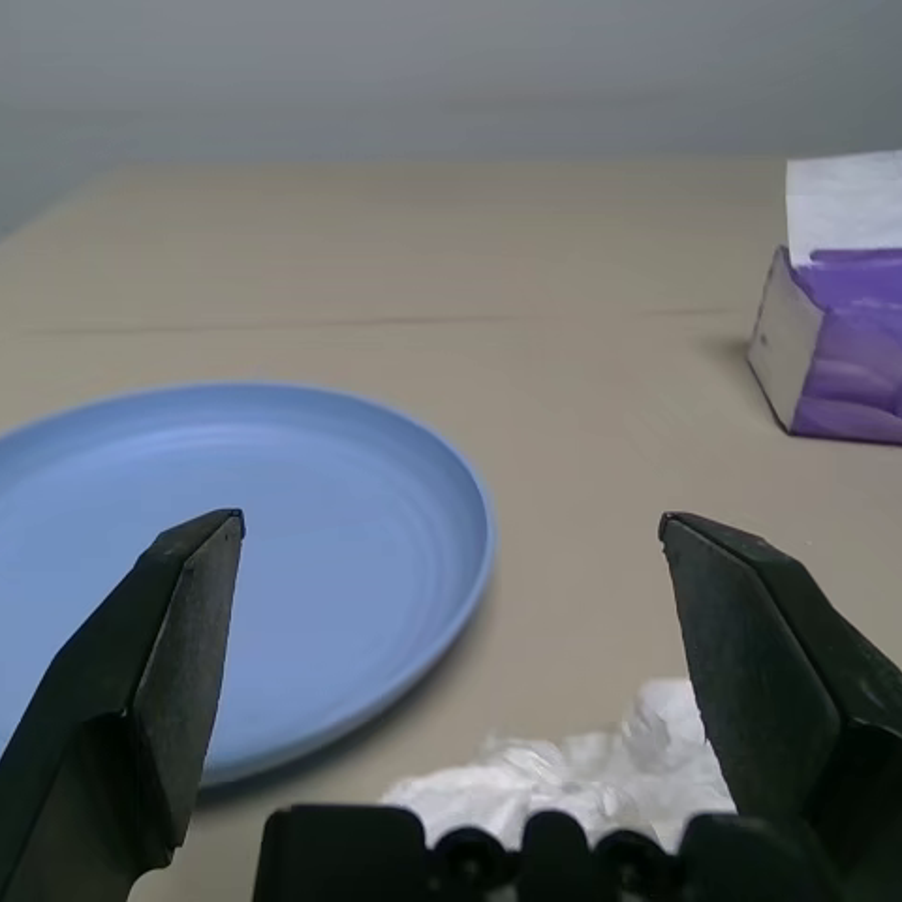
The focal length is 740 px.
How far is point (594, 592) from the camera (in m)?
0.23
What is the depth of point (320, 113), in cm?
105.9
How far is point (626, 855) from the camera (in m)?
0.06
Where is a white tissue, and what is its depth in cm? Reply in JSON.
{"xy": [901, 198], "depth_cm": 30.9}
